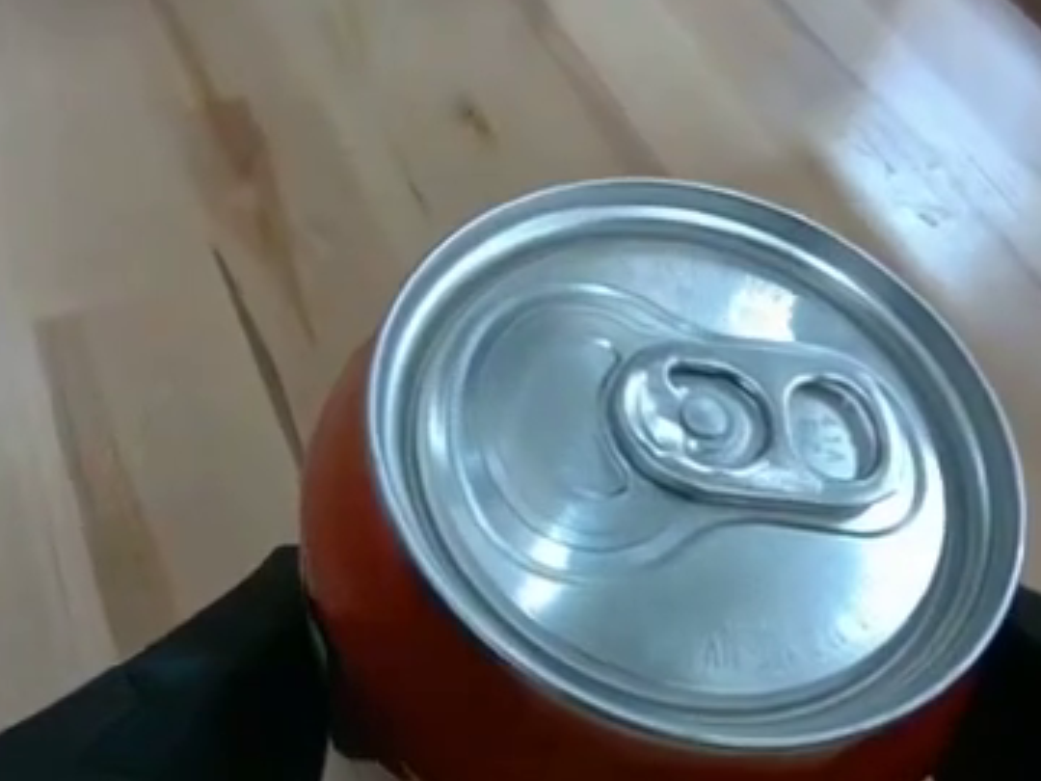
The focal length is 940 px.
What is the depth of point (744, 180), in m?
0.286
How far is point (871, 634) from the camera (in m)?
0.075
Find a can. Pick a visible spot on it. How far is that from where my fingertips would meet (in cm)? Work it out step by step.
Where the fingertips would meet: at (646, 595), depth ≈ 10.9 cm
Can: at (666, 478), depth ≈ 7.7 cm
Forward = object depth - fingertip depth = 7.7 - 10.9 = -3.2 cm
Right of the fingertips ≈ -0.1 cm
Down from the fingertips ≈ -1.5 cm
Straight-line distance = √(forward² + right² + down²) = √((-3.2)² + (-0.1)² + (-1.5)²) = 3.5 cm
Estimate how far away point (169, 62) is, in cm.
26.4
